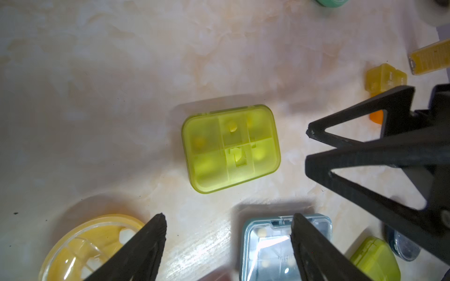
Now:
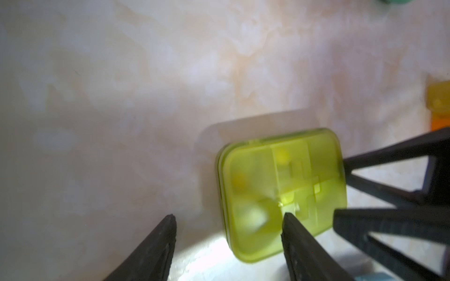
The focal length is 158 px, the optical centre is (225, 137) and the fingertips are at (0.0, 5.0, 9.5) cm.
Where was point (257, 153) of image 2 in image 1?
[207, 122]
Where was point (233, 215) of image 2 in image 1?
[193, 162]
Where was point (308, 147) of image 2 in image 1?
[247, 117]
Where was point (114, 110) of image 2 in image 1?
[110, 96]
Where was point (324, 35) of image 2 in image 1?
[268, 35]
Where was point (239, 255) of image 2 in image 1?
[198, 189]
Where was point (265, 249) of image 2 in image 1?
[216, 184]
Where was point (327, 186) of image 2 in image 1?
[261, 144]
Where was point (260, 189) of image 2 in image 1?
[211, 145]
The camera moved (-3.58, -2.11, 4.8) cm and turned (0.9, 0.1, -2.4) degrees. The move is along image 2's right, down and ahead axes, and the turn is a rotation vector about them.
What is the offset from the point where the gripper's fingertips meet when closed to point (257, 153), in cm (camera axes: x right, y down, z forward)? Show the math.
Match in image 1: (207, 122)
Lens distortion: small
Without the rotation = (207, 122) rotated by (-0.9, -0.1, 2.4) degrees = (207, 124)
Shift in x = 207 - 257 = -50 px
Pixels from centre = 207 - 225 = -18 px
Depth = (focal length * move right - pixels from centre * move ahead) / shift = (158 * (-3.58) - (-18) * 4.8) / (-50) = (-565.64 - (-86.4)) / (-50) = -479.24 / (-50) = 9.6 cm
Right of the camera = (x - centre x) * depth / focal length = (257 - 225) * 9.6 / 158 = 1.9 cm
Down from the camera = (y - centre y) * depth / focal length = (153 - 137) * 9.6 / 158 = 1.0 cm
From the fingertips = (right, down, depth) - fingertips = (1.9, 1.0, 9.6) - (0.0, 5.0, 9.5) = (1.9, -4.0, 0.1) cm
Would closing now pinch that exact spot? no
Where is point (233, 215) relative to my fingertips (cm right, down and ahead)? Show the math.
Match in image 1: (193, 162)
Lens distortion: small
Without the rotation = (193, 162) rotated by (-0.9, -0.1, 2.4) degrees = (192, 163)
Shift in y = 163 - 215 = -52 px
Pixels from centre = 163 - 137 = 26 px
Depth = (focal length * move down - pixels from centre * move ahead) / shift = (158 * (-2.11) - 26 * 4.8) / (-52) = (-333.38 - 124.8) / (-52) = -458.18 / (-52) = 8.8 cm
Right of the camera ~ 0.5 cm
Down from the camera ~ 4.1 cm
From the fingertips = (right, down, depth) - fingertips = (0.5, 4.1, 8.8) - (0.0, 5.0, 9.5) = (0.5, -0.9, -0.7) cm
Would closing now pinch that exact spot? maybe
